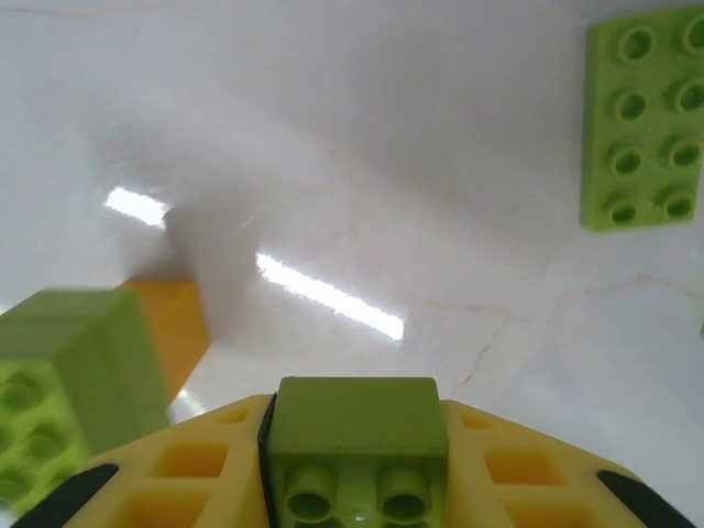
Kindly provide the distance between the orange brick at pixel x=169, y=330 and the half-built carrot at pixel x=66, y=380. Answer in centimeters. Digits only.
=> 5.2
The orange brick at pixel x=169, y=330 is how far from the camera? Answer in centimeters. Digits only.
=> 15.6
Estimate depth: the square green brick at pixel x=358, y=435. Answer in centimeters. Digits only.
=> 7.5
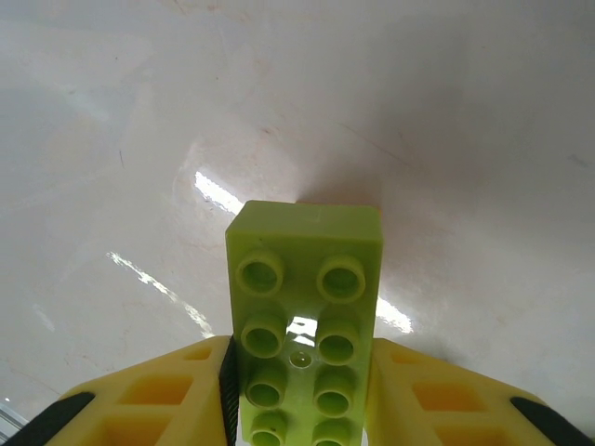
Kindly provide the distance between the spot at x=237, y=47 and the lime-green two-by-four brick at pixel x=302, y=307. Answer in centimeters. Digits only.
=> 8.9
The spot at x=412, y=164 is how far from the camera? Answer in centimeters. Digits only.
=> 11.9
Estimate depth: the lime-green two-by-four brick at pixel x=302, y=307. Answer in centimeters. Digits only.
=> 7.7
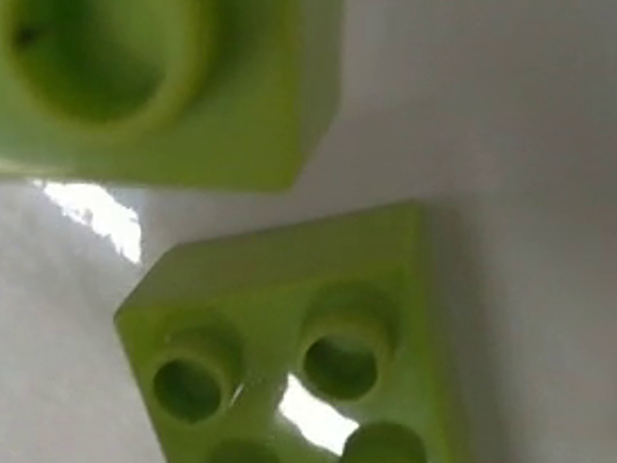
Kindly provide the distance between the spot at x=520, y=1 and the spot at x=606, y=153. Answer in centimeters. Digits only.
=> 1.8
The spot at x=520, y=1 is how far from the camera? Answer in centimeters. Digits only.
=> 9.4
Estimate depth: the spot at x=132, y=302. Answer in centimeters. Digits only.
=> 9.5
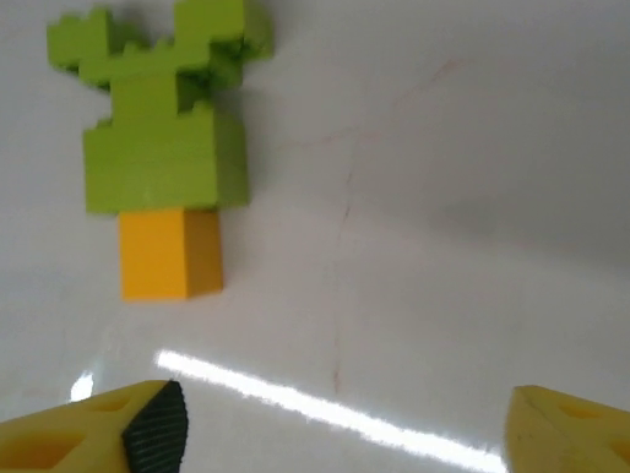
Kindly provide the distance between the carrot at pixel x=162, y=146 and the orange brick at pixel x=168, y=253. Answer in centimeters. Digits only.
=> 4.3
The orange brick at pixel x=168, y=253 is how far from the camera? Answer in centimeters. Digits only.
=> 20.1
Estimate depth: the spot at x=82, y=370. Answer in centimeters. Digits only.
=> 25.3
